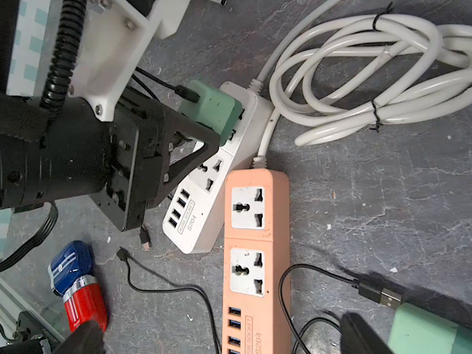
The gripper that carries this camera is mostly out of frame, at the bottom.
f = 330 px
gripper tip distance to the orange power strip seen at (255, 330) - 189 millimeters
forward gap from the jaw tips along the gripper's pointing direction to the white power strip seen at (193, 221) - 202 millimeters
the white power strip seen at (193, 221) side-to-side offset from the gripper axis - Left: 25 millimeters
